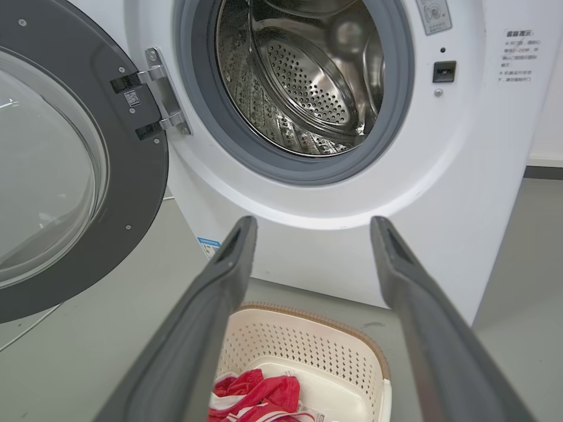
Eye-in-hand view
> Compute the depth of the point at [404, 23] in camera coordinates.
approximately 0.290 m
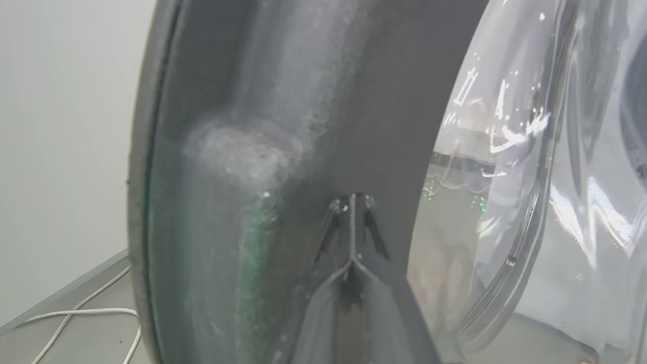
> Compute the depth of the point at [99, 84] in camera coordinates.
approximately 0.764 m
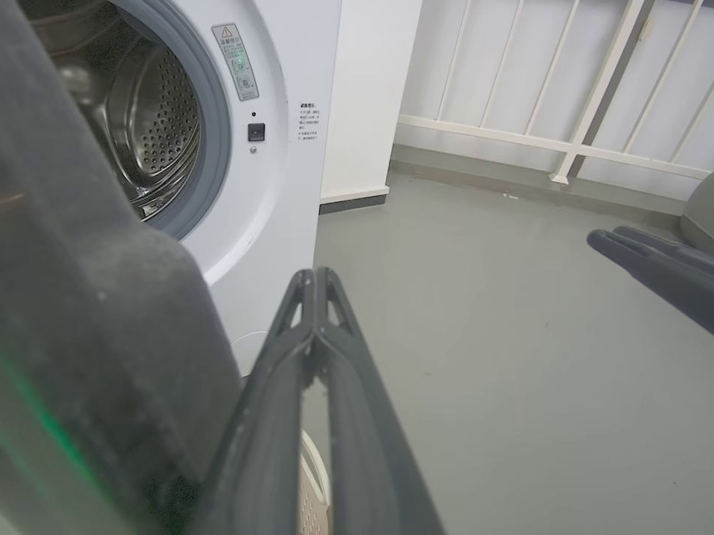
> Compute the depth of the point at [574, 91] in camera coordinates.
approximately 1.656 m
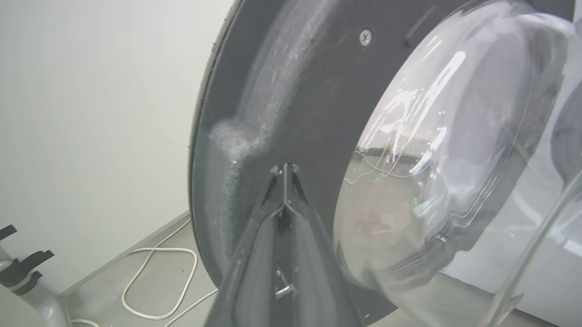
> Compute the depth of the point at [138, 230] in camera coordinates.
approximately 0.757 m
